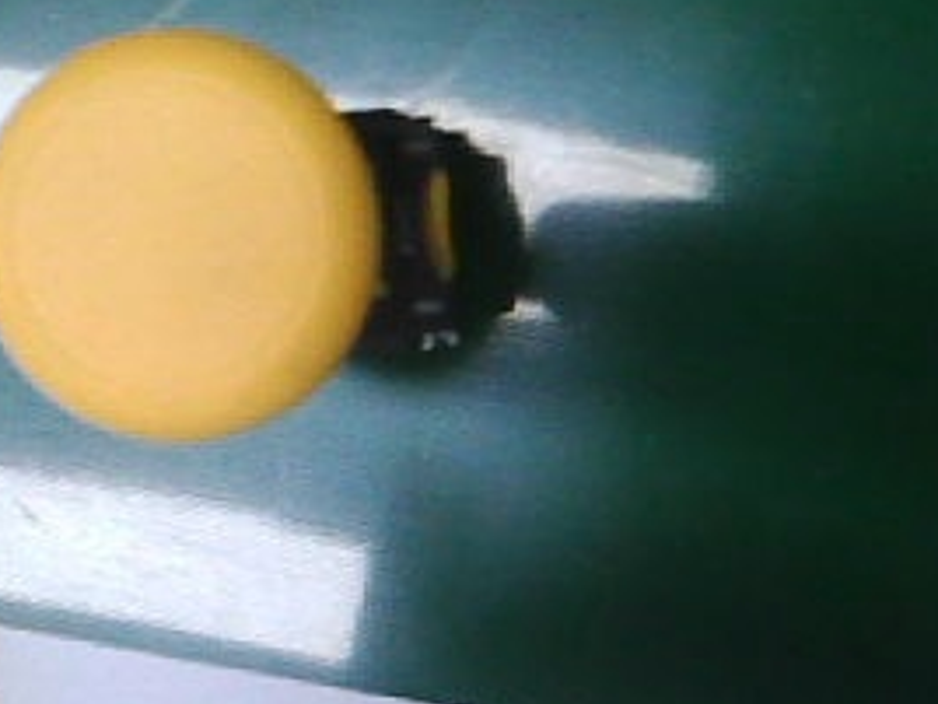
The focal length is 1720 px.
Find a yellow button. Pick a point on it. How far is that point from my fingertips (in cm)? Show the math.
Where the fingertips would meet: at (541, 698), depth ≈ 11.7 cm
Yellow button: at (173, 236), depth ≈ 13.5 cm
Forward = object depth - fingertip depth = 13.5 - 11.7 = 1.8 cm
Right of the fingertips ≈ -2.8 cm
Down from the fingertips ≈ -3.1 cm
Total distance = √(forward² + right² + down²) = √(1.8² + (-2.8)² + (-3.1)²) = 4.5 cm
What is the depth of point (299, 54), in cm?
22.9
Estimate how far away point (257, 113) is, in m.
0.14
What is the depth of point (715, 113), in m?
0.22
